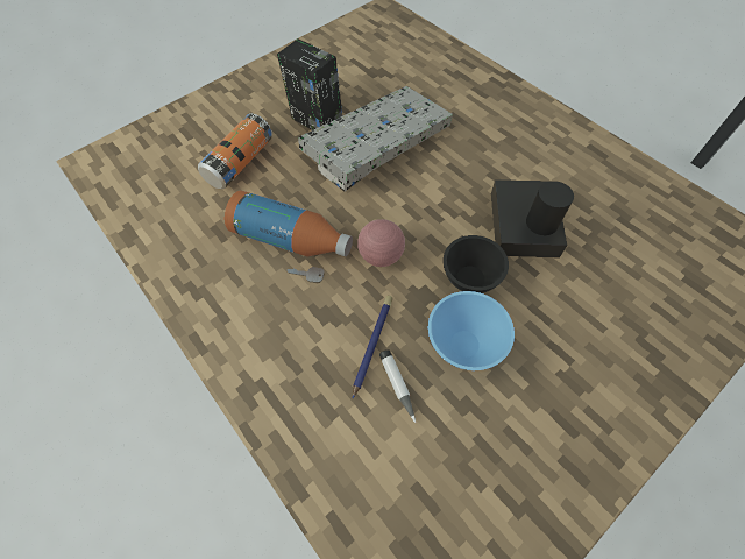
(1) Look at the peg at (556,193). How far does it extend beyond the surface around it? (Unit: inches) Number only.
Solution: 2.4
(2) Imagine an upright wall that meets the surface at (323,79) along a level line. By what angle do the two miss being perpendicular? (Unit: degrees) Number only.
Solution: 90
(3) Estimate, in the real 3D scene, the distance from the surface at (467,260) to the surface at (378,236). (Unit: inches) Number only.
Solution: 5.4
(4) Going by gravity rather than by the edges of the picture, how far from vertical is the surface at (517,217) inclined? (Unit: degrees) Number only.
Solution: 90
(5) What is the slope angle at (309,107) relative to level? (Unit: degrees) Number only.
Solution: 90
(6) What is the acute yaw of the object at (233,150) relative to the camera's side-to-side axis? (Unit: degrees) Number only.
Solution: 60
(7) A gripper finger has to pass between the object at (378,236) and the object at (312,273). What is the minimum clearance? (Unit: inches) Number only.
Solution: 2.3
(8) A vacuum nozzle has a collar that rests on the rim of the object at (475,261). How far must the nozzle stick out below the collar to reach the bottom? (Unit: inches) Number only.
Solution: 1.7
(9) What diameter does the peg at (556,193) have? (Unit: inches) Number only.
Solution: 1.8
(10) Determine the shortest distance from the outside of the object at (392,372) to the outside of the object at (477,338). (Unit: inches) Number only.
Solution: 2.2
